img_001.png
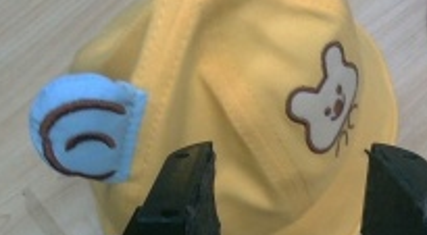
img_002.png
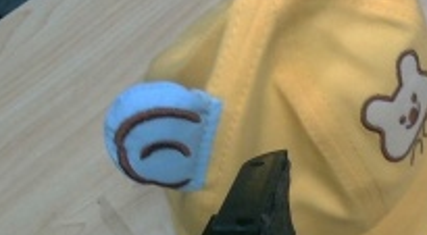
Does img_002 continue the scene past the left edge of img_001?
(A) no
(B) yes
(B) yes
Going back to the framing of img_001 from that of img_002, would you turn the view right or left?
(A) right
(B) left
(A) right
